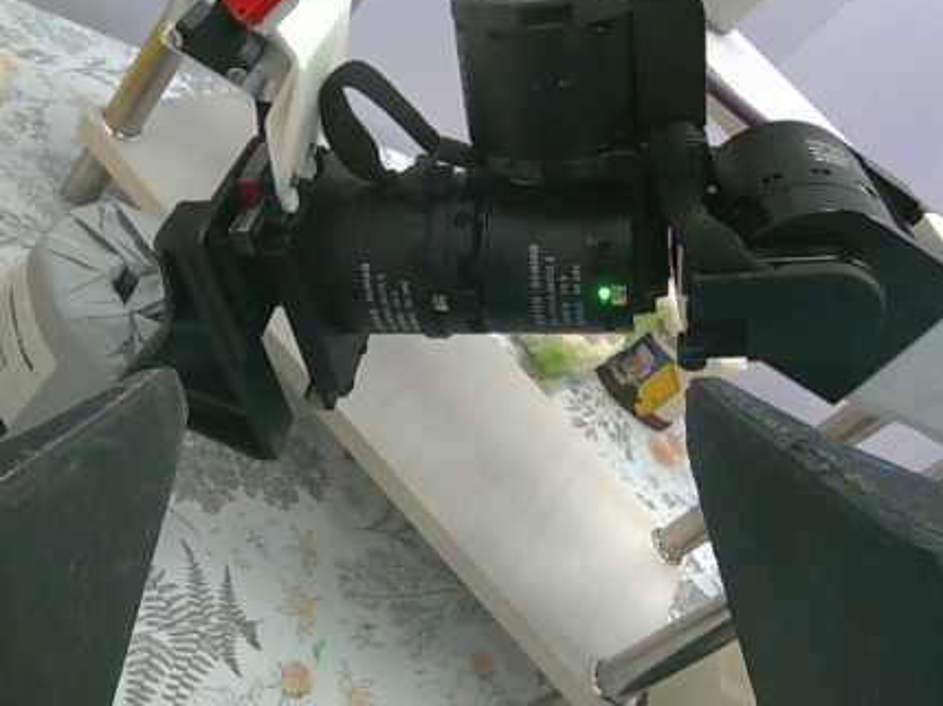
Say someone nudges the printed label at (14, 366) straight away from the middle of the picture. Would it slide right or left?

Left

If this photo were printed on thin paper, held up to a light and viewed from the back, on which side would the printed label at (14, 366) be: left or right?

Right

